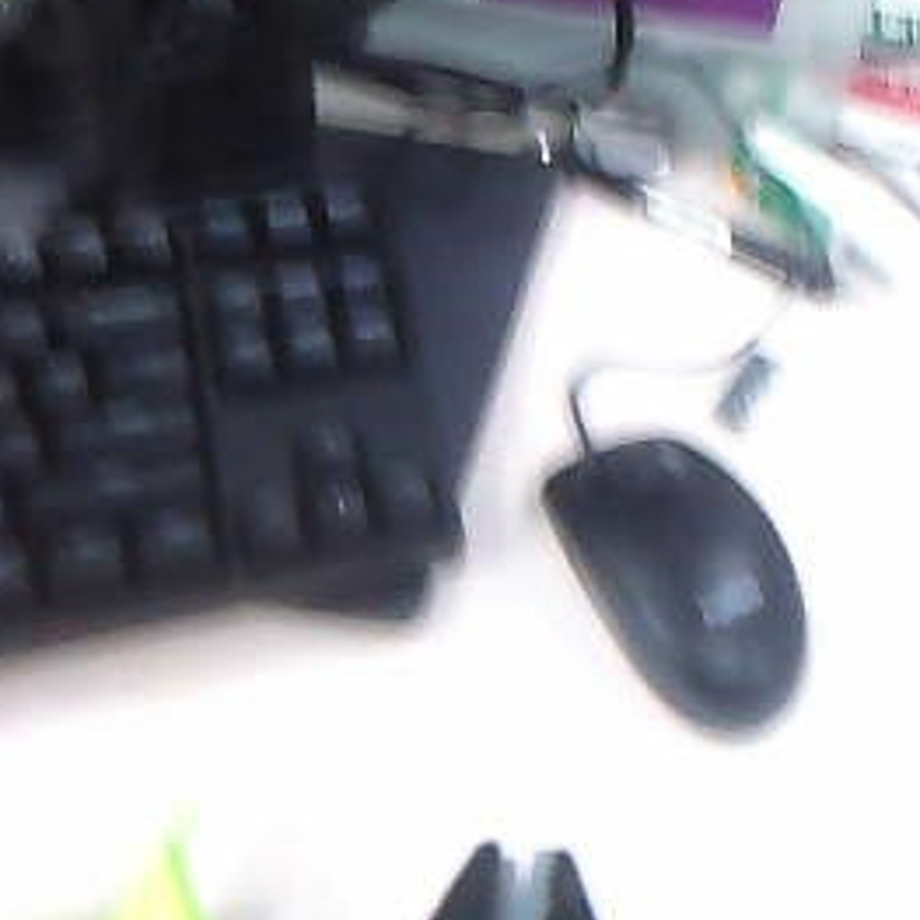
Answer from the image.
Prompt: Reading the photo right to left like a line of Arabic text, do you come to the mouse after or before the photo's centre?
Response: before

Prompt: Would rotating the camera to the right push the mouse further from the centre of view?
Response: no

